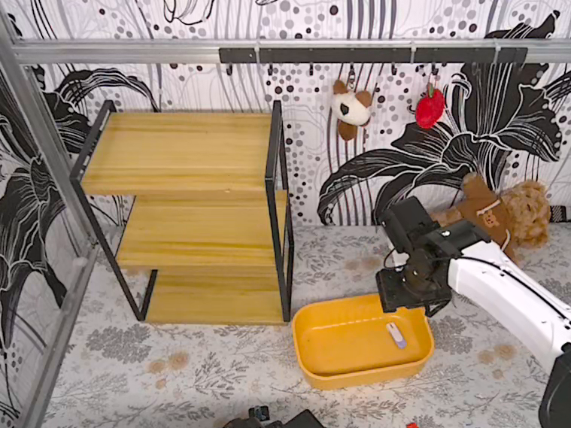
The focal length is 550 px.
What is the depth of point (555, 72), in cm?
100.3
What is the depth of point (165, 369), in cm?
101.9
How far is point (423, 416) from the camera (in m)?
0.949
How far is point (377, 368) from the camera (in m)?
0.971
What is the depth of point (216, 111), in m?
1.056
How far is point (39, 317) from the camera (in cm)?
107.7
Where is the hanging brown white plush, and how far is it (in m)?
(351, 110), 0.963 m
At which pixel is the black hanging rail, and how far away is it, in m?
(503, 56), 0.928 m
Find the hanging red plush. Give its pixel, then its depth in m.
(430, 107), 0.963 m
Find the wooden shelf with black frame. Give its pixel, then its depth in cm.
(210, 191), 80.7 cm
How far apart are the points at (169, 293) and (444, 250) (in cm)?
64.0
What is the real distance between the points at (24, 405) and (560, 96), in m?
1.158
